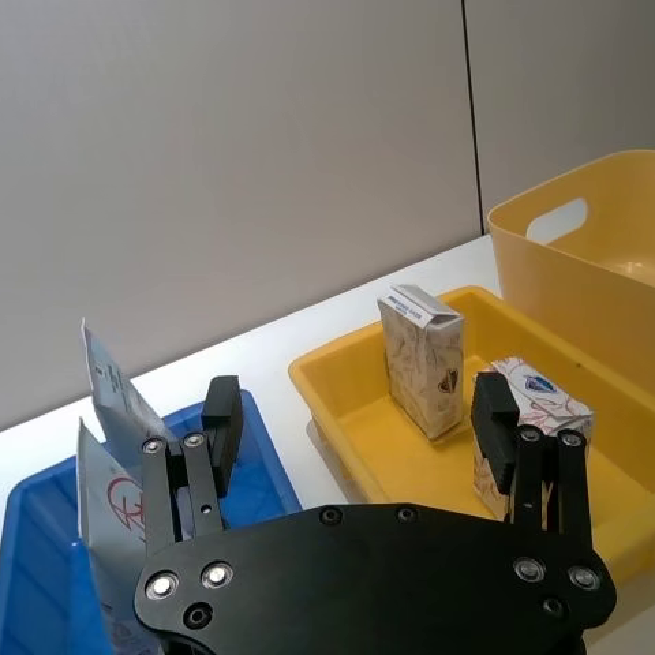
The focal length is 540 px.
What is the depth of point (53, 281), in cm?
52.0
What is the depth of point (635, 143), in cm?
72.0
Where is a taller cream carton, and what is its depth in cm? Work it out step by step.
Position in the image: (422, 359)
Edges: (416, 286), (439, 436)
Apparent size = sqrt((439 - 416)^2 + (436 - 286)^2) = 152 px
Real size ≈ 11.7 cm
Depth = focal length * real size / apparent size = 540 * 11.7 / 152 = 41.6 cm
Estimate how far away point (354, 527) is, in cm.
11.2
